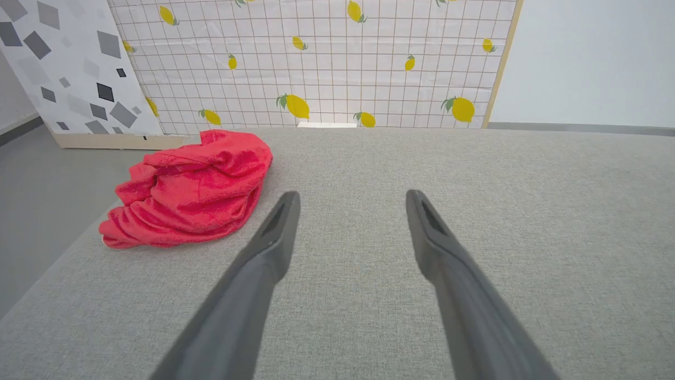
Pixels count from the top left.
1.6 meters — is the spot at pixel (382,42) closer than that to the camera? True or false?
true

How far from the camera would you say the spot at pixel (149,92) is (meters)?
1.001 meters

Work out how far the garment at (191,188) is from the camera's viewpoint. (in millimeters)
275 millimeters

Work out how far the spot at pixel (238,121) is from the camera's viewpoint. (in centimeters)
104.7 centimeters

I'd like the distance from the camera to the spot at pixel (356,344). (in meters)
0.207 meters

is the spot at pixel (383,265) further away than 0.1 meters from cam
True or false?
true

